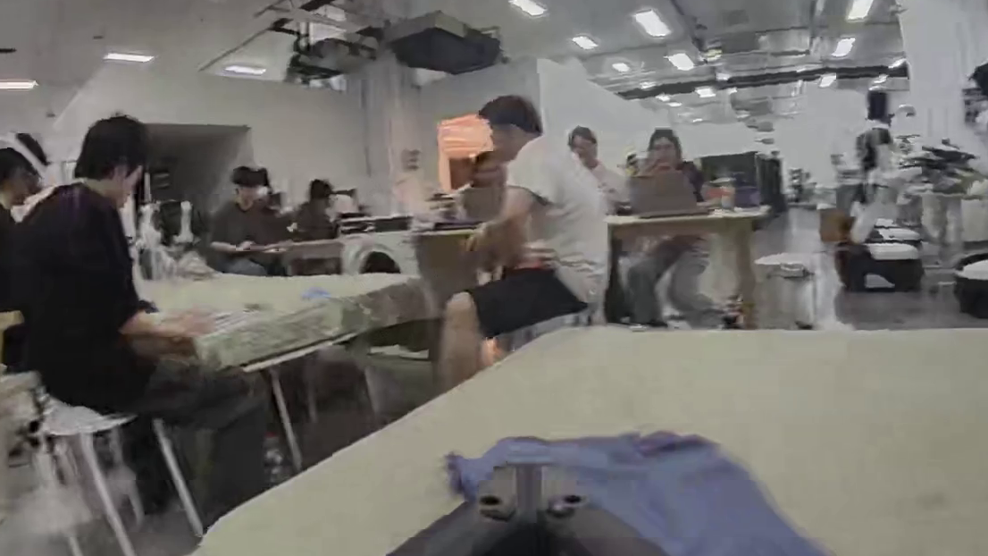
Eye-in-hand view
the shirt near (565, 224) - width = 0.29 metres.
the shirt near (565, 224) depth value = 1.77 metres.
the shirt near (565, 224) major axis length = 0.61 metres.
